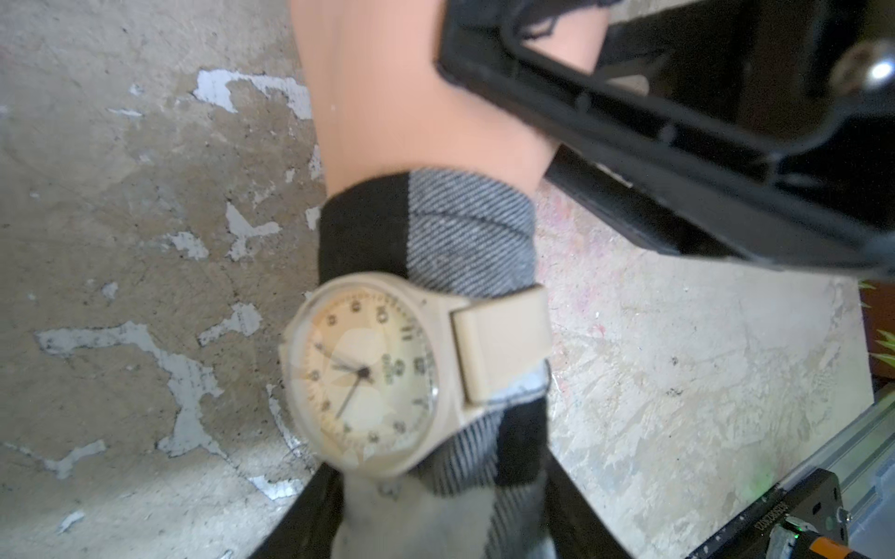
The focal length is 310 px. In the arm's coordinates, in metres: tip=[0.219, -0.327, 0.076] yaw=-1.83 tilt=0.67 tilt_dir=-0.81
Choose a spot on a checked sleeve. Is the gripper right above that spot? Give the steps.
Checked sleeve: at (460, 227)
Where the gripper would land: (394, 395)
Offset right in the picture ~ -0.010 m (as if seen from straight overhead; perspective puts the point's pixel right of the landing spot)
Offset up in the picture ~ 0.057 m
Picture right, in the arm's axes = (cos(yaw), sin(yaw)) = (cos(-1.83), sin(-1.83)) = (-0.256, -0.967)
Picture up, in the arm's axes = (-sin(yaw), cos(yaw)) = (0.967, -0.256)
Move = offset right * picture right + offset up * picture up = -0.010 * (-0.256, -0.967) + 0.057 * (0.967, -0.256) = (0.058, -0.005) m
Target = tip + move = (0.219, -0.327) + (0.058, -0.005) = (0.277, -0.332) m
Distance to move = sqrt(0.058**2 + (-0.005)**2) = 0.058 m
Lined up (within 0.02 m)? 0.058 >= 0.02, so no
